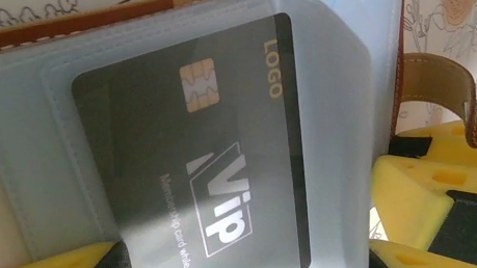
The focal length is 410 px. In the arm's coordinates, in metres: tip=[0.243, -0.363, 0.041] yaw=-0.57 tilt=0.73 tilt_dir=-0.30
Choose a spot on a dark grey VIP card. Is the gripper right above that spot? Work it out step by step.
Dark grey VIP card: pixel (197, 162)
Spot straight below the gripper: (204, 234)
Offset right in the picture ≈ -0.001 m
Offset up in the picture ≈ 0.020 m
Picture right, in the arm's axes = (cos(yaw), sin(yaw)) = (cos(-0.57), sin(-0.57)) = (0.842, -0.540)
Picture up, in the arm's axes = (-sin(yaw), cos(yaw)) = (0.540, 0.842)
Move = offset right × picture right + offset up × picture up = -0.001 × (0.842, -0.540) + 0.020 × (0.540, 0.842) = (0.010, 0.017) m
Target = tip + move = (0.243, -0.363) + (0.010, 0.017) = (0.253, -0.346) m
Length of the move = √(0.010² + 0.017²) = 0.01972 m
Lined up (within 0.02 m)? 0.01972 < 0.02, so yes
